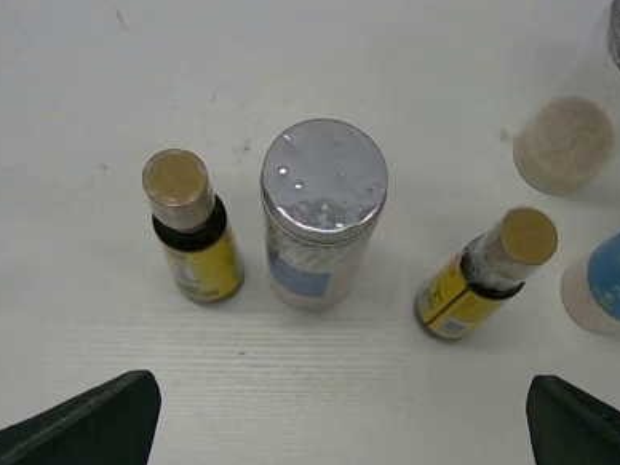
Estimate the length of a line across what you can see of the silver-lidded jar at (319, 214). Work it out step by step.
True size ≈ 5.1 cm
Opposite edges: (266, 214), (381, 214)
Size in pixels = 381 - 266 = 115 px
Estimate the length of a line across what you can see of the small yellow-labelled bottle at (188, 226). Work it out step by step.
True size ≈ 3.4 cm
Opposite edges: (158, 237), (226, 214)
Size in pixels = sqrt((226 - 158)^2 + (237 - 214)^2) = 72 px
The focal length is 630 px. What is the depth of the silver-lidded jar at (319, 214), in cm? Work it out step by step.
Distance from the camera = focal length * true size / size in pixels = 630 * 5.1 / 115 = 27.9 cm
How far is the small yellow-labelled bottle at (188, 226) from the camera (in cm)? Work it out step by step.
Distance from the camera = focal length * true size / size in pixels = 630 * 3.4 / 72 = 29.8 cm
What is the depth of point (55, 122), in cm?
41.8
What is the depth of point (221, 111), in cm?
43.6
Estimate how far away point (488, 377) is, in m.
0.418
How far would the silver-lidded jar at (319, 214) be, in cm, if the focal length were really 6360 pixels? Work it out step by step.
Distance from the camera = focal length * true size / size in pixels = 6360 * 5.1 / 115 = 282.1 cm
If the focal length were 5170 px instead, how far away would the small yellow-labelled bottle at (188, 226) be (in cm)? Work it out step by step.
Distance from the camera = focal length * true size / size in pixels = 5170 * 3.4 / 72 = 244.1 cm
